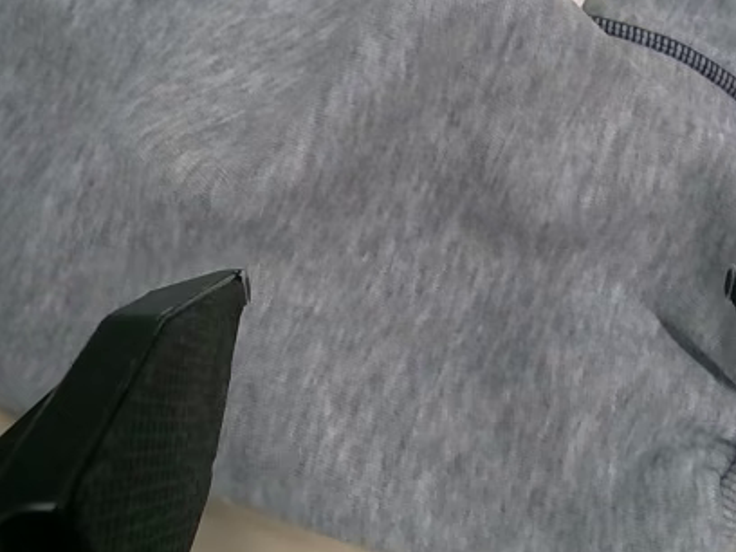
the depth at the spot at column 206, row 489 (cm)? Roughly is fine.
9
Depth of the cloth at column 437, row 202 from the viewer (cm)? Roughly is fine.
16
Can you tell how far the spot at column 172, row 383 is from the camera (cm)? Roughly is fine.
8
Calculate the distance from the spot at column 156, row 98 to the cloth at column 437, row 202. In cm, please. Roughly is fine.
7
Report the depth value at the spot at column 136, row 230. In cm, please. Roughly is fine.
16
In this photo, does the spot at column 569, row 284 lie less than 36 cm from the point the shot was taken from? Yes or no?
Yes
